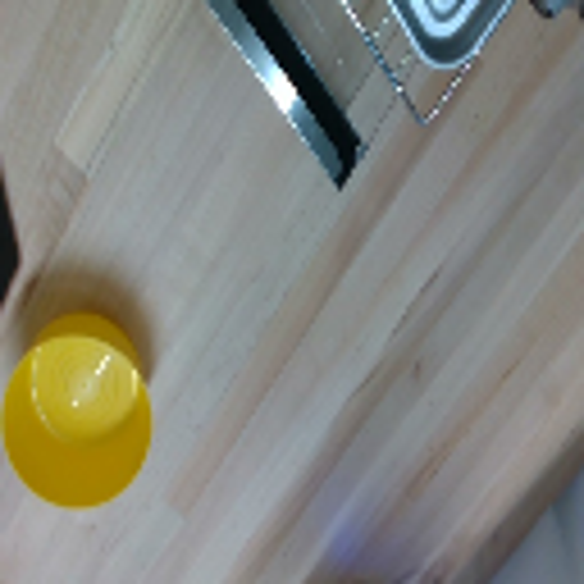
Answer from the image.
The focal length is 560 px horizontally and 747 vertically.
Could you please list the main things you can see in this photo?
Yellow cup, wooden surface, metallic objects
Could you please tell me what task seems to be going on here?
The task isn't clear, as the photo just shows a yellow cup-like container and some metallic items on a wooden surface.
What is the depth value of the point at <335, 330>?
Around 20 inches
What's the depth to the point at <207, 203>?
Around 18 inches
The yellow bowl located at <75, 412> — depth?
Around 19 inches
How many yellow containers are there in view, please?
One
